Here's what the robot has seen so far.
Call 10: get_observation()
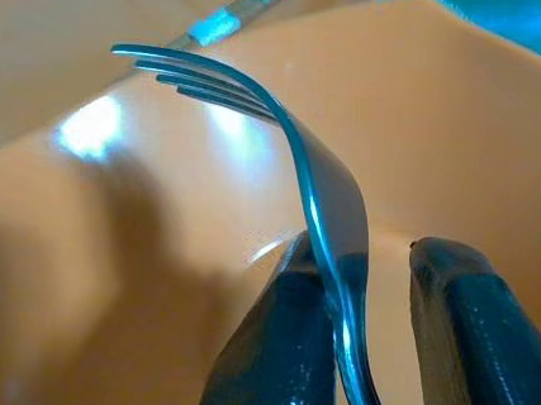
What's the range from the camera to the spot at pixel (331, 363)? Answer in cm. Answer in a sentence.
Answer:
I'd estimate 6.6cm.
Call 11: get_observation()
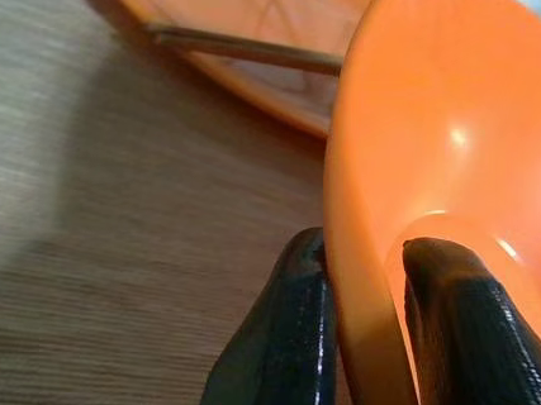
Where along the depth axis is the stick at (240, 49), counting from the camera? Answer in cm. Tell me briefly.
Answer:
Roughly 18.9cm.
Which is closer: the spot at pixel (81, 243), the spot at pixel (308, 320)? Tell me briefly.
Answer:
The spot at pixel (308, 320), it seems.
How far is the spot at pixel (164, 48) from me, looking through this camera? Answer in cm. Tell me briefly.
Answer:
Somewhere near 20.6cm.
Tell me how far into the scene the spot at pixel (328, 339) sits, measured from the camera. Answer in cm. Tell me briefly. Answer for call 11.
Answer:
Roughly 6.7cm.
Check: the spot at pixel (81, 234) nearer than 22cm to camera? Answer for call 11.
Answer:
yes
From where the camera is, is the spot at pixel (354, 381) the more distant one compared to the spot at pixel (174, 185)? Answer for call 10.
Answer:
no
